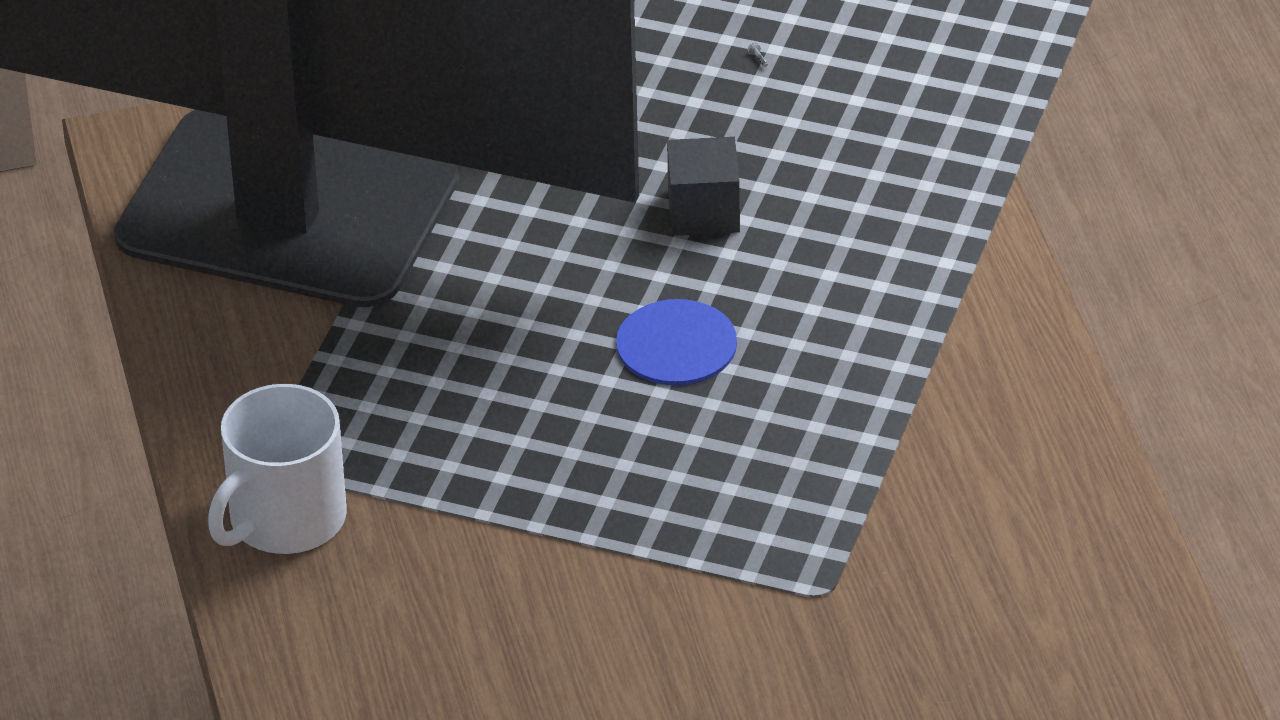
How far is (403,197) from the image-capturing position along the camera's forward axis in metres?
3.785

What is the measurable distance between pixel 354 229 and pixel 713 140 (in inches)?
10.58

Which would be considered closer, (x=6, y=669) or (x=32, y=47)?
(x=32, y=47)

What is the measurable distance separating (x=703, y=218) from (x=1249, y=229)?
3.775 feet

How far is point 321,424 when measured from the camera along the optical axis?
3.544m

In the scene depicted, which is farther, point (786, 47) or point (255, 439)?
point (786, 47)

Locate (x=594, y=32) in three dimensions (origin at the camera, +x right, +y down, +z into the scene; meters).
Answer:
(-0.031, -0.226, 3.571)

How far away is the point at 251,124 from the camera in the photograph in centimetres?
370.3

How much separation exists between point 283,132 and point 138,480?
931 millimetres

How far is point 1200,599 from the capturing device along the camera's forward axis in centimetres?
348.9

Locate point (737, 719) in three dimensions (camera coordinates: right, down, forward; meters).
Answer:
(0.064, 0.237, 3.417)

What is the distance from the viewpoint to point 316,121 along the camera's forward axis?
3717mm

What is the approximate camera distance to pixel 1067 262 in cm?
475.4

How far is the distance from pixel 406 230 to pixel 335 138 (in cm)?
9.0

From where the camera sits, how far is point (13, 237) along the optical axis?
4807 millimetres

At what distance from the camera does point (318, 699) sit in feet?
11.279

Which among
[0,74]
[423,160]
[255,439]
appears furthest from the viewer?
[0,74]
